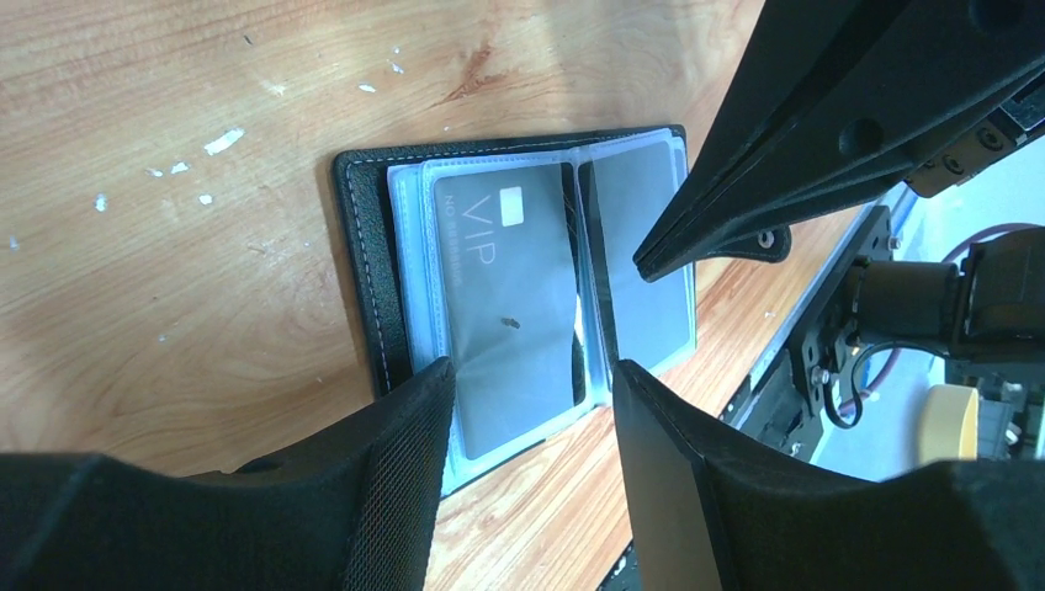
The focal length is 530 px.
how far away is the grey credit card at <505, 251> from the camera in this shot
160 millimeters
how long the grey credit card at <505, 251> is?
83 millimeters
